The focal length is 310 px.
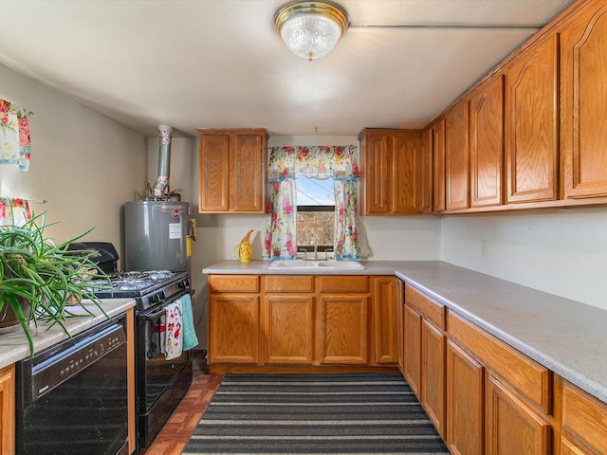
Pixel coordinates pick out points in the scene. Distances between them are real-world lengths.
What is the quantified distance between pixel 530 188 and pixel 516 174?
14 centimetres

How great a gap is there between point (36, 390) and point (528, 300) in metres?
2.14

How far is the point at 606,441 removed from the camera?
0.77 m

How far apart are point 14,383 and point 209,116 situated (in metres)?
2.08

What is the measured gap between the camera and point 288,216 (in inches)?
124

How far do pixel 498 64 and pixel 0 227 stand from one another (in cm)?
251

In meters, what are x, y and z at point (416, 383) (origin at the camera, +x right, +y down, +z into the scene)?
(0.77, 1.06, 2.12)

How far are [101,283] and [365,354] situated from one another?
6.73 feet

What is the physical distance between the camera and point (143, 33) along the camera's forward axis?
4.66ft

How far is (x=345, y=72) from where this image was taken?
179 centimetres

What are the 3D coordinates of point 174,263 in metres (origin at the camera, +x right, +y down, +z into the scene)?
(-1.10, 0.30, 2.64)

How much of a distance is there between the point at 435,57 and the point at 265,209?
184 cm

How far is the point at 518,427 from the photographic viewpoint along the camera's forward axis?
110 centimetres

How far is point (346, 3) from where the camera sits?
1235 millimetres

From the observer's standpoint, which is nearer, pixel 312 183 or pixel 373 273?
pixel 373 273

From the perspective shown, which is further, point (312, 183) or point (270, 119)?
point (312, 183)

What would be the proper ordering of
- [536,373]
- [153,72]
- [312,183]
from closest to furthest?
[536,373]
[153,72]
[312,183]

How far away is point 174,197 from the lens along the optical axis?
307 cm

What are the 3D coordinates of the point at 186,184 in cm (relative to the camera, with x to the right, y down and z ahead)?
(-120, -44, 319)

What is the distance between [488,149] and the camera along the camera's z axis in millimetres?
1810

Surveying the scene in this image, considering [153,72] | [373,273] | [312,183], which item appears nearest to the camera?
[153,72]

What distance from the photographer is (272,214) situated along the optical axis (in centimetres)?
318

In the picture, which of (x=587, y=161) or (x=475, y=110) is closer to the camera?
(x=587, y=161)
